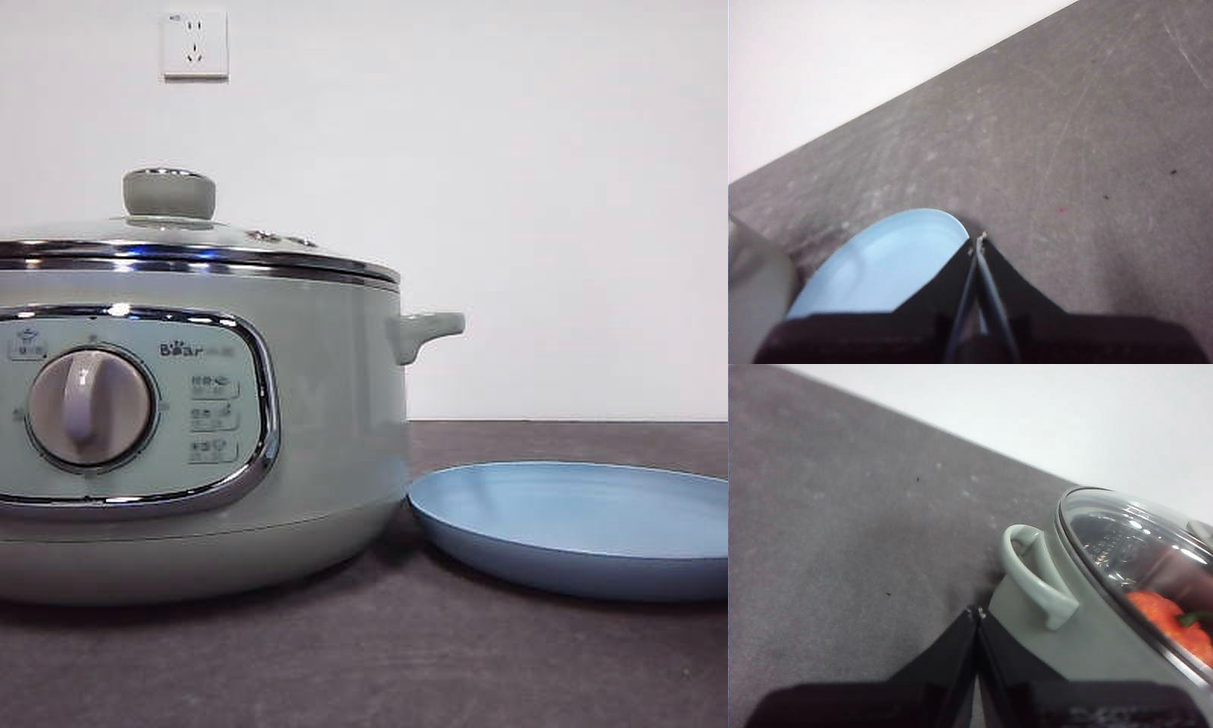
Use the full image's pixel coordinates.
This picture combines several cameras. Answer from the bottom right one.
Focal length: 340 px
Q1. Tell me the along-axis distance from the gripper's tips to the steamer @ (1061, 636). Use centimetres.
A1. 5.4

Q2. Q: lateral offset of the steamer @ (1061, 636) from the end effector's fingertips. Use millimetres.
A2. 50 right

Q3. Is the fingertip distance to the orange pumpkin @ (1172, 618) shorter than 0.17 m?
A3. nope

